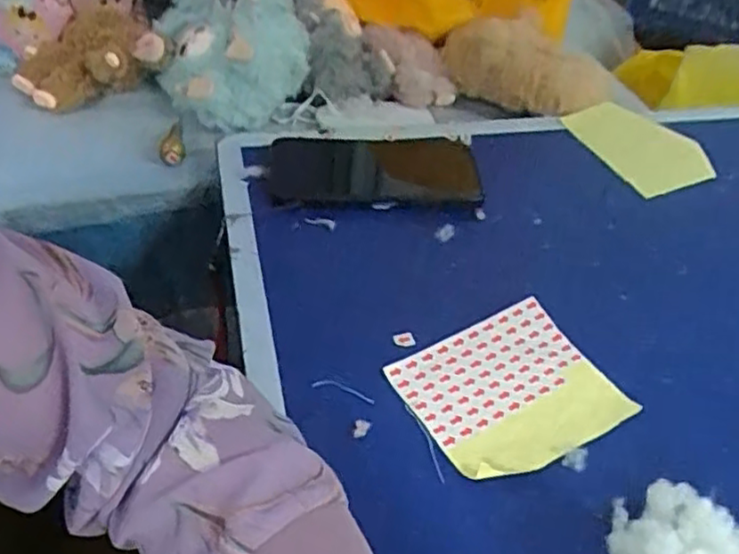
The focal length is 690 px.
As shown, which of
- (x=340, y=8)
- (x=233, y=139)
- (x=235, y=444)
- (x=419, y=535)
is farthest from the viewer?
(x=340, y=8)

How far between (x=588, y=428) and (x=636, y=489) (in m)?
0.041

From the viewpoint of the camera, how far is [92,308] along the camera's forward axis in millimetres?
302

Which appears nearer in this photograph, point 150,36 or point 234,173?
point 234,173

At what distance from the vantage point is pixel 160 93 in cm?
61.9

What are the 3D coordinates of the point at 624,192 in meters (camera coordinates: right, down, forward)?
(0.206, -0.068, 0.553)

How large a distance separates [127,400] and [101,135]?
37.4cm

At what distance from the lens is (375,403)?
399 mm

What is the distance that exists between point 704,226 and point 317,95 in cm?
35.1

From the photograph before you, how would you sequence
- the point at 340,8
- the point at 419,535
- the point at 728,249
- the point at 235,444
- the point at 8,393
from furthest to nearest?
the point at 340,8, the point at 728,249, the point at 419,535, the point at 235,444, the point at 8,393

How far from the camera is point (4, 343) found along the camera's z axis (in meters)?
0.246

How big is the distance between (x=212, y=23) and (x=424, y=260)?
316 mm

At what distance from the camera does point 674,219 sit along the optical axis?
21.21 inches

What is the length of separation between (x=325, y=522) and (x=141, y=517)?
0.263 ft

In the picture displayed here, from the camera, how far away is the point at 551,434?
38.9 cm

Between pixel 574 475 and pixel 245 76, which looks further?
pixel 245 76

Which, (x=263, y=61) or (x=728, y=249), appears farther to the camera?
(x=263, y=61)

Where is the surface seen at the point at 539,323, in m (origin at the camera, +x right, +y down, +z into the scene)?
(0.111, 0.031, 0.449)

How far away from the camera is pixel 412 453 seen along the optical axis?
1.234 ft

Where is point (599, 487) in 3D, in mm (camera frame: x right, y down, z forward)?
(125, 114, 372)

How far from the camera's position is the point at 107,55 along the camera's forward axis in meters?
0.593

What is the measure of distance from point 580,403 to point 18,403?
300 mm

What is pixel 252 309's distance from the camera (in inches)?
17.18
